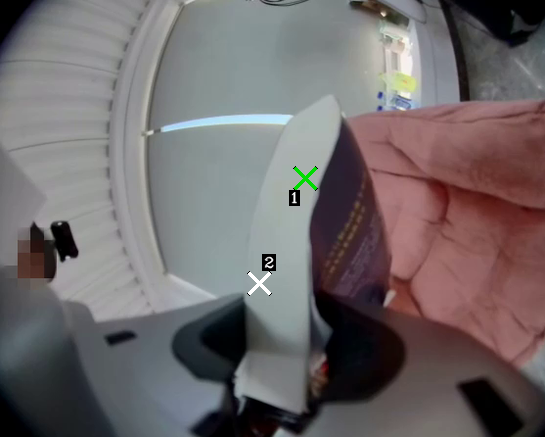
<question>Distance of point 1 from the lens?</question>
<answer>about 84 mm</answer>
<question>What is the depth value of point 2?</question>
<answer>about 84 mm</answer>
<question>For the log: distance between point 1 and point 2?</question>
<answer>about 68 mm</answer>
